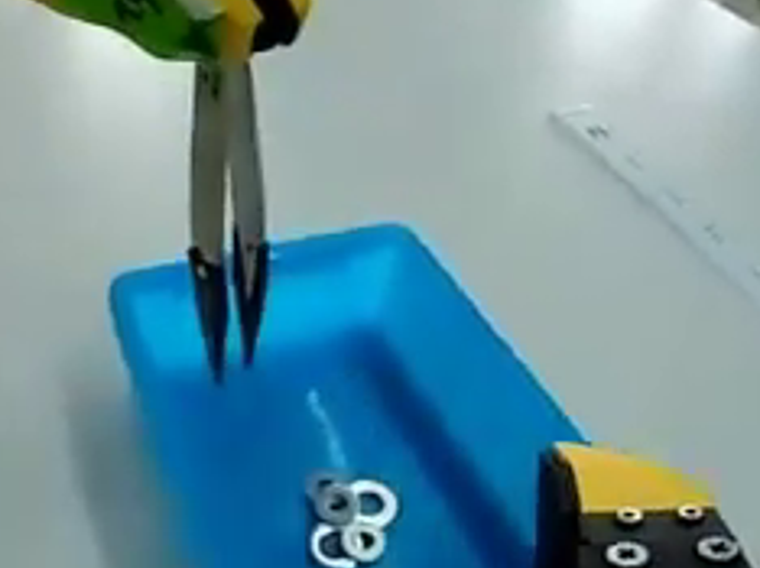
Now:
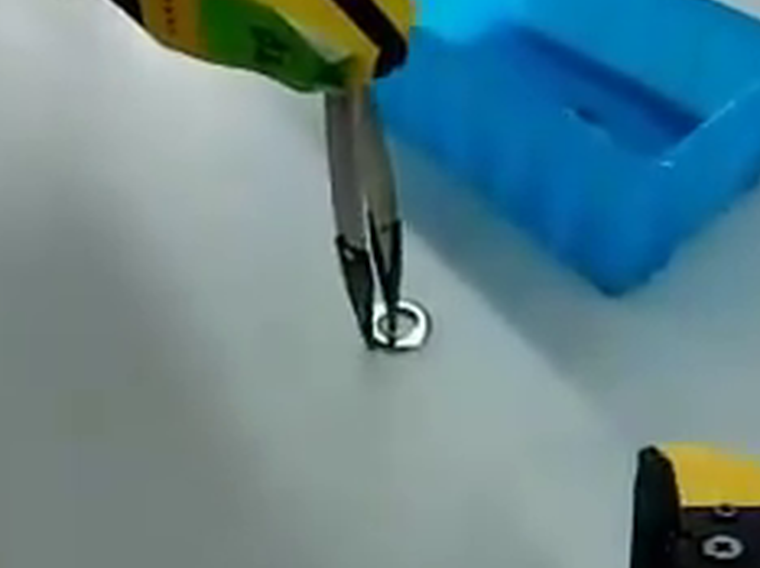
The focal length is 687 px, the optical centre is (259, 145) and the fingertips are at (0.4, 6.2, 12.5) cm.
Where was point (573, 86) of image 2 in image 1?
[399, 450]
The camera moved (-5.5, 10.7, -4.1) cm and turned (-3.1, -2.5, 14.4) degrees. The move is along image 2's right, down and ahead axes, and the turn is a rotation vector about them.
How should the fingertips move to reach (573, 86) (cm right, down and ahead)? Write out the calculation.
Same point in image 1: (399, 450)
Lens distortion: too large to triangulate
Estimated depth ≈ 27.9 cm
Right of the camera ≈ 13.8 cm
Down from the camera ≈ -2.6 cm
From the fingertips = (right, down, depth) - fingertips = (13.8, -2.6, 27.9) - (0.4, 6.2, 12.5) = (13.4, -8.8, 15.4) cm
Between the fingers? no
